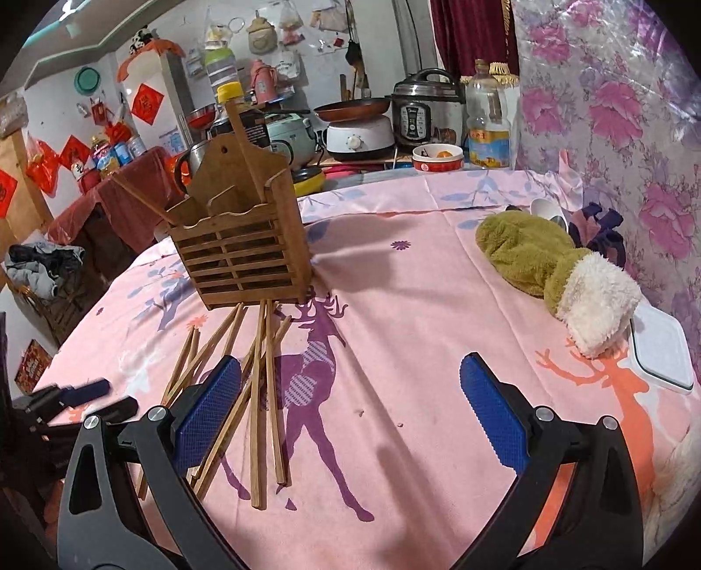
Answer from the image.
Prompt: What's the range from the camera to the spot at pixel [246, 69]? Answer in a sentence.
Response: The spot at pixel [246, 69] is at a depth of 64.4in.

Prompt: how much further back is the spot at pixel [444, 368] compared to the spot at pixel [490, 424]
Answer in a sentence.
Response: Subtracting the depth of the spot at pixel [490, 424] from that of the spot at pixel [444, 368] gives 4.6in.

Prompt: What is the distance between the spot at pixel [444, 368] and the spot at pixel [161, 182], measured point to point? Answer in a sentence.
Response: The distance from the spot at pixel [444, 368] to the spot at pixel [161, 182] is 87.8in.

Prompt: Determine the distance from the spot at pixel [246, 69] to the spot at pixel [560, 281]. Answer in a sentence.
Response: The Euclidean distance from the spot at pixel [246, 69] to the spot at pixel [560, 281] measures 100.3in.

